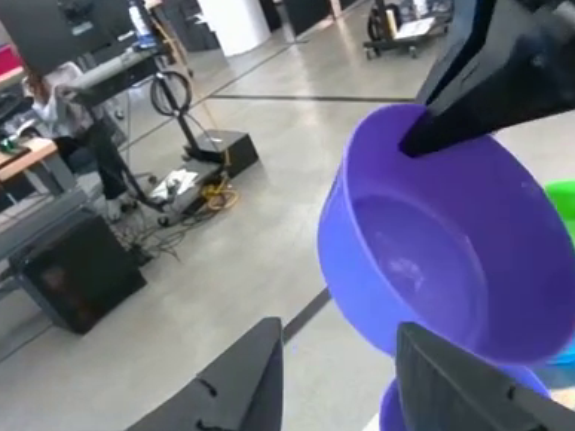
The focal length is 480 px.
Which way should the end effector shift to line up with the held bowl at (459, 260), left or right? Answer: right
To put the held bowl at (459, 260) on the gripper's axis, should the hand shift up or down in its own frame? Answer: down
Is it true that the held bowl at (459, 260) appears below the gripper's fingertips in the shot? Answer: no
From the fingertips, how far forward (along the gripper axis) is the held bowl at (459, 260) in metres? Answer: 0.129
